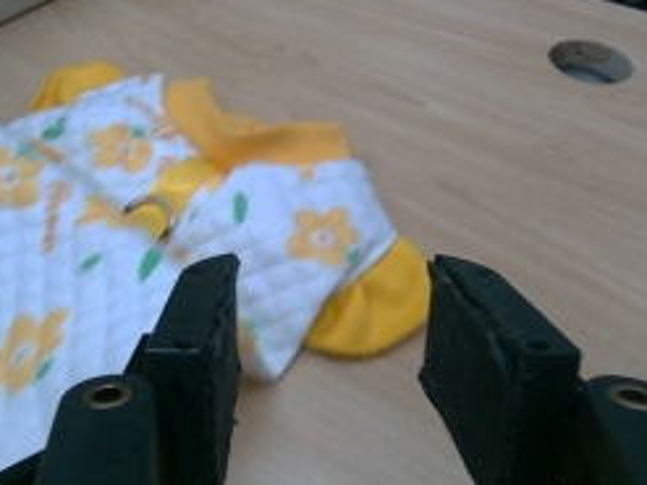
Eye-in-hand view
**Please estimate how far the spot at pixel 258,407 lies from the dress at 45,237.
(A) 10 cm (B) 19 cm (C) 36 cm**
A

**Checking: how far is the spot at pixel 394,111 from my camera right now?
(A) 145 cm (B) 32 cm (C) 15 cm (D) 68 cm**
B

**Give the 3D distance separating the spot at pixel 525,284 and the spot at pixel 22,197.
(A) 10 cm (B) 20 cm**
B

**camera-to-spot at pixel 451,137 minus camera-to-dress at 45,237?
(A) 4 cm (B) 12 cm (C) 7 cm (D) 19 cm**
B

